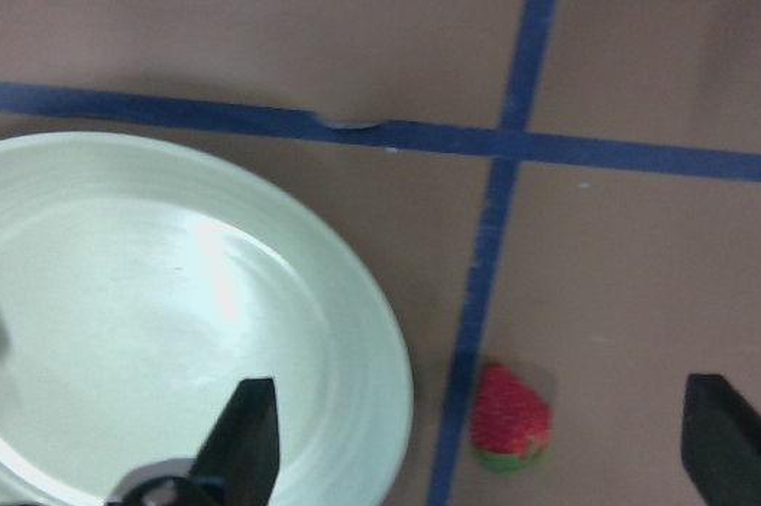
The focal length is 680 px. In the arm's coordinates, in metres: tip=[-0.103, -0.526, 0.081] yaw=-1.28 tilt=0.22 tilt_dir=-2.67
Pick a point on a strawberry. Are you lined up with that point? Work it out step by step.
Strawberry: pixel (509, 419)
Where the gripper would land: (458, 246)
Offset right in the picture: about 0.017 m
Offset up in the picture: about -0.065 m
Picture right, in the arm's axes = (cos(yaw), sin(yaw)) = (cos(-1.28), sin(-1.28)) = (0.287, -0.958)
Picture up, in the arm's axes = (-sin(yaw), cos(yaw)) = (0.958, 0.287)
Move = offset right * picture right + offset up * picture up = 0.017 * (0.287, -0.958) + (-0.065) * (0.958, 0.287) = (-0.057, -0.035) m
Target = tip + move = (-0.103, -0.526) + (-0.057, -0.035) = (-0.160, -0.561) m
Length of the move = sqrt((-0.057)^2 + (-0.035)^2) = 0.067 m
Lined up (within 0.02 m)? 0.067 >= 0.02, so no
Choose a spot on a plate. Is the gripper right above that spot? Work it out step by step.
Plate: pixel (136, 275)
Where the gripper would land: (458, 246)
Offset right in the picture: about -0.109 m
Offset up in the picture: about -0.005 m
Picture right, in the arm's axes = (cos(yaw), sin(yaw)) = (cos(-1.28), sin(-1.28)) = (0.287, -0.958)
Picture up, in the arm's axes = (-sin(yaw), cos(yaw)) = (0.958, 0.287)
Move = offset right * picture right + offset up * picture up = -0.109 * (0.287, -0.958) + (-0.005) * (0.958, 0.287) = (-0.036, 0.103) m
Target = tip + move = (-0.103, -0.526) + (-0.036, 0.103) = (-0.139, -0.423) m
Length of the move = sqrt((-0.036)^2 + 0.103^2) = 0.109 m
Lined up (within 0.02 m)? 0.109 >= 0.02, so no
